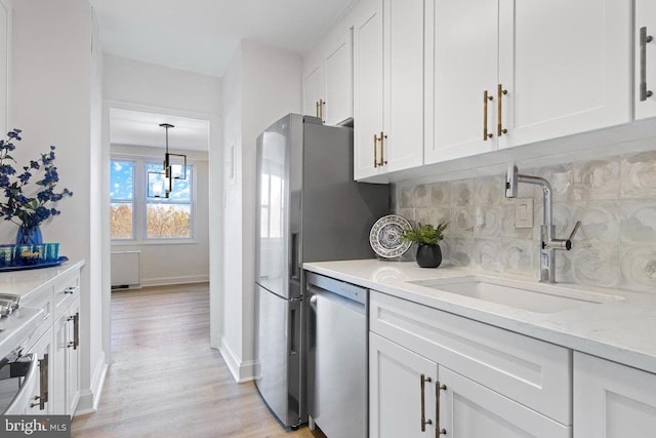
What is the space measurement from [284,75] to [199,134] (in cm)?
300

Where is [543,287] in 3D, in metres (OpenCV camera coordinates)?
(0.83, 0.26, 1.32)

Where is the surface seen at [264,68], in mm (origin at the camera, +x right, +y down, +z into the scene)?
(-495, -1183, 2699)

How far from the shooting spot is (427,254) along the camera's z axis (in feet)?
5.92

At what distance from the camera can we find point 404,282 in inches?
54.7

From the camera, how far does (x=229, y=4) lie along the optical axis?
2.21 m

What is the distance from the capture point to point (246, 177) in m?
2.65

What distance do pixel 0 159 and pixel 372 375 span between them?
7.09 feet

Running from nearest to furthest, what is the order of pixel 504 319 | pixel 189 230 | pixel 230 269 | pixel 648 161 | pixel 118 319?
1. pixel 504 319
2. pixel 648 161
3. pixel 230 269
4. pixel 118 319
5. pixel 189 230

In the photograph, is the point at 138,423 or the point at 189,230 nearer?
the point at 138,423

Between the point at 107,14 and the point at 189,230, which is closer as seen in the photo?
the point at 107,14

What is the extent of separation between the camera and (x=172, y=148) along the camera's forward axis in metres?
6.30

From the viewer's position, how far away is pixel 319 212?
81.3 inches

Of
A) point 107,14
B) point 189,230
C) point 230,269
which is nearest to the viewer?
point 107,14

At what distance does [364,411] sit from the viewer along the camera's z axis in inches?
58.7

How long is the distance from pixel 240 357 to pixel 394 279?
1694 mm

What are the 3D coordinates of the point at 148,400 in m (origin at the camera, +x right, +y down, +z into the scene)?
(-1.19, 1.20, 2.28)

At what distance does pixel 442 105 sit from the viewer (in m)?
1.49

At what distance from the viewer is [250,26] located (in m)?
2.45

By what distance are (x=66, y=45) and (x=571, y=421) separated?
292cm

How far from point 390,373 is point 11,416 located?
1.12m

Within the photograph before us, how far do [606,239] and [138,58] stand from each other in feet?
11.3

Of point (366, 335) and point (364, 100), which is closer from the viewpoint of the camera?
point (366, 335)
